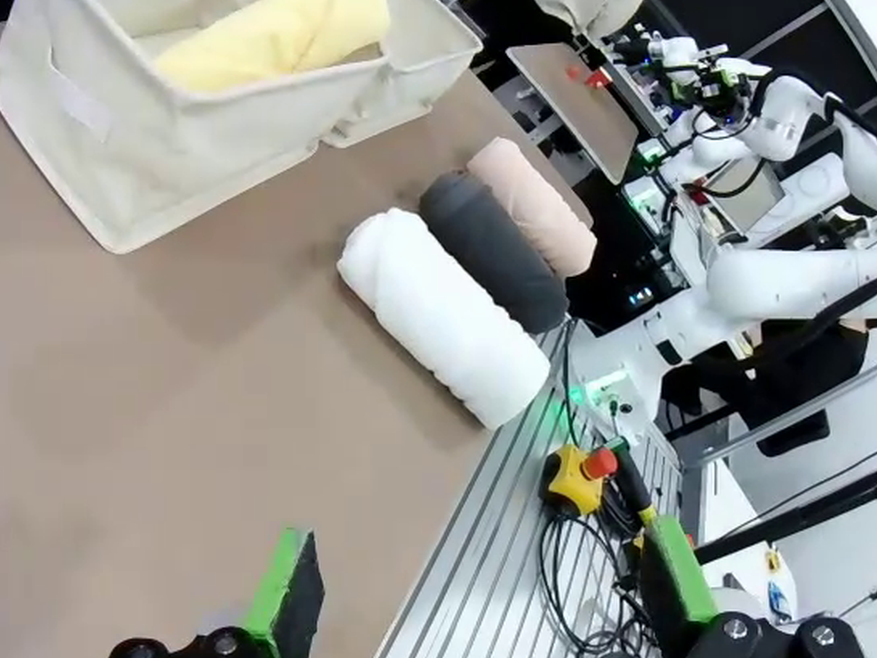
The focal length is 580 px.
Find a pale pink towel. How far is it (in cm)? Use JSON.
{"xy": [530, 203], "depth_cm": 75.4}
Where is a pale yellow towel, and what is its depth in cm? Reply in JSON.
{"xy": [272, 36], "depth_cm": 38.9}
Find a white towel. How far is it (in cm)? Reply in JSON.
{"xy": [443, 314], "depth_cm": 47.8}
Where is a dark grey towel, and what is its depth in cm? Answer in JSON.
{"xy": [493, 248], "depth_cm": 60.9}
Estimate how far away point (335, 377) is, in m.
0.443
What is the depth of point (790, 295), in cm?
77.7
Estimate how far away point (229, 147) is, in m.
0.350
